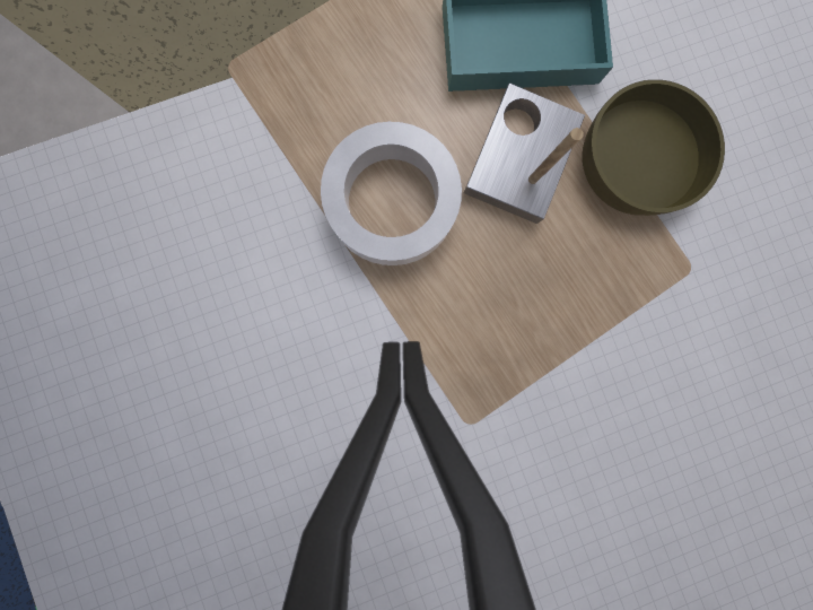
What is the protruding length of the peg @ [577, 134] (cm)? 6.5 centimetres
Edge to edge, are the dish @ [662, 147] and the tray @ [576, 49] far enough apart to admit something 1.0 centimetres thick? yes
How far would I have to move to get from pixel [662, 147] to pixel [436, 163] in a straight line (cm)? 20.6 centimetres
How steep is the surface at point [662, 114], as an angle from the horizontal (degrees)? 0°
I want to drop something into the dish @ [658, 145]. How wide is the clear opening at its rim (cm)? 10.6 centimetres
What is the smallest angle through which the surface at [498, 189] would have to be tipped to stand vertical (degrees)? 90°
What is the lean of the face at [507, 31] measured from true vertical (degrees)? 90°
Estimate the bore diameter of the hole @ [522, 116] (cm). 3.2 centimetres
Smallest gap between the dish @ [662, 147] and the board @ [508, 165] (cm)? 0.8 centimetres
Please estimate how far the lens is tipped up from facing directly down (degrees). 3°
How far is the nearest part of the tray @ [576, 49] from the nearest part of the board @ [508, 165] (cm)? 0.5 centimetres
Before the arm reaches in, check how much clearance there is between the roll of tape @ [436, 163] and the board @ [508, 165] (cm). 0.7 centimetres
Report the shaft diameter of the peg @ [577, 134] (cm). 0.8 centimetres
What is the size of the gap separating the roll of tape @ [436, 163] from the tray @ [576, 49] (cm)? 5.6 centimetres
